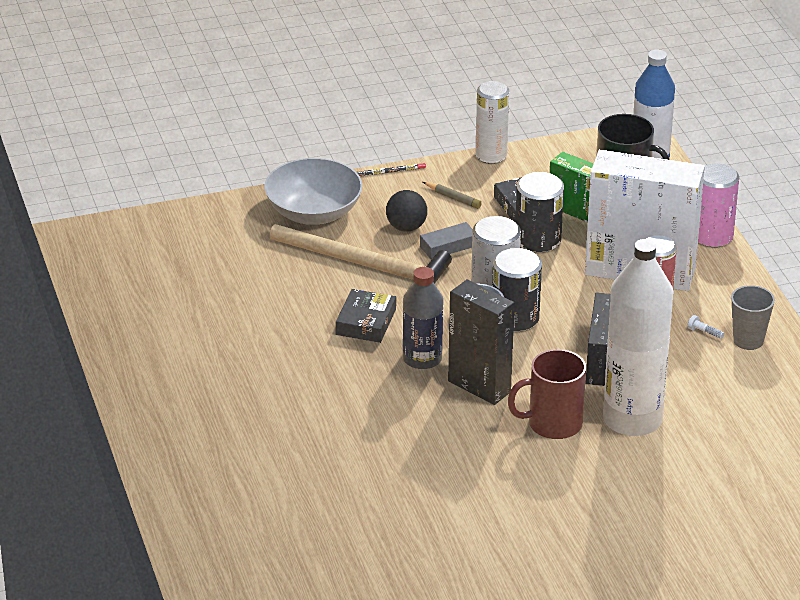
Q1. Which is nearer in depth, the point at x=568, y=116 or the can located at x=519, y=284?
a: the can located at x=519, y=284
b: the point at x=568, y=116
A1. a: the can located at x=519, y=284

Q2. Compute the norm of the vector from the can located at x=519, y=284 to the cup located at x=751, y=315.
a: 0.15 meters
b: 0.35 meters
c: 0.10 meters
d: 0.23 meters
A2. b: 0.35 meters

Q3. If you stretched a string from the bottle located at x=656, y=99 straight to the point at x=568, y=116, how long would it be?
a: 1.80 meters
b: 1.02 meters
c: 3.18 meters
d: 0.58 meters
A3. a: 1.80 meters

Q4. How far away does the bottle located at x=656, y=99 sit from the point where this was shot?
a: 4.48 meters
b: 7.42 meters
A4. a: 4.48 meters

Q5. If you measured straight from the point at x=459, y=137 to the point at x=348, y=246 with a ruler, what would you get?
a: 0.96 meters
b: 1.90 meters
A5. b: 1.90 meters

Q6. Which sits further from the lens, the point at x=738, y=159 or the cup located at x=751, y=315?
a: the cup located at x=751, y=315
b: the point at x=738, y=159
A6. b: the point at x=738, y=159

